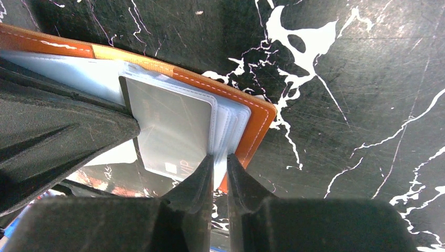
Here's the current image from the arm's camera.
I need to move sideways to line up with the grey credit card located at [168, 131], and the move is 1.3 in to the left.
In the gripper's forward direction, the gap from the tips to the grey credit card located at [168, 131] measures 0.5 in.
